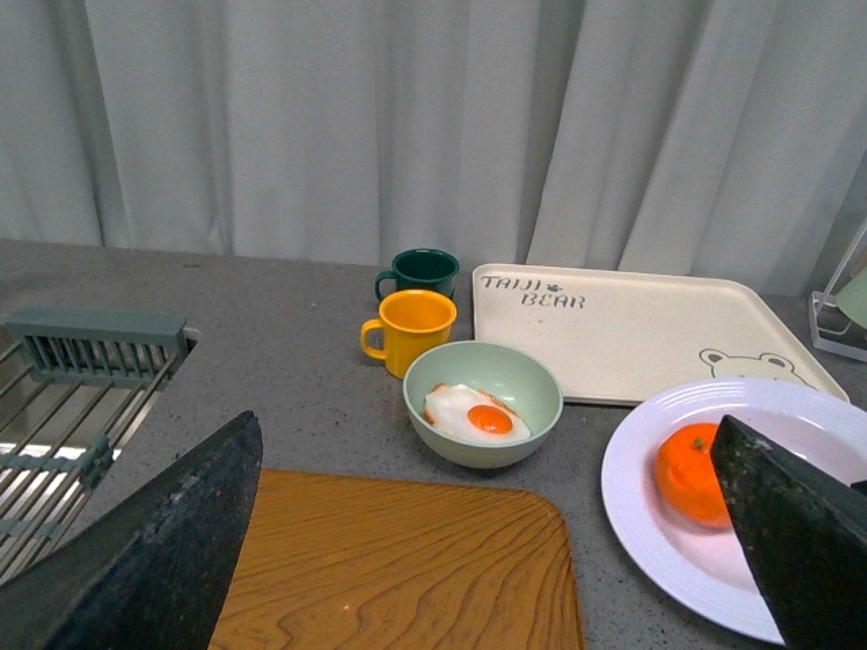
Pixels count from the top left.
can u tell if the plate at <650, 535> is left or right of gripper Right for the plate at <650, 535>.
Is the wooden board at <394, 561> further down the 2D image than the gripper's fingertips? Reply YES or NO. YES.
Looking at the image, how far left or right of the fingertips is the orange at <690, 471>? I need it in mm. Should be 184 mm to the right.
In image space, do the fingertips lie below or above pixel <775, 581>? In the image, the fingertips are above pixel <775, 581>.
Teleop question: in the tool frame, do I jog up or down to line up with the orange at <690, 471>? In gripper coordinates, the vertical direction toward the orange at <690, 471> is down.
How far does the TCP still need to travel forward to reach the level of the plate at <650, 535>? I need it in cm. Around 18.0 cm forward.
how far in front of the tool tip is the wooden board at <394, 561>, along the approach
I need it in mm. 157 mm or so.
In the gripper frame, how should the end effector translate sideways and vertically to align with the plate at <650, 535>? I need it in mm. The sideways and vertical offset from the gripper's axis to the plate at <650, 535> is 146 mm to the right and 250 mm down.
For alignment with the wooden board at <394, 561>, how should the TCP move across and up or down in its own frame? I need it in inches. It's 1.4 in to the left and 9.7 in down in the gripper's frame.
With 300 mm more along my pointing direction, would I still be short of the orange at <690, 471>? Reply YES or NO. NO
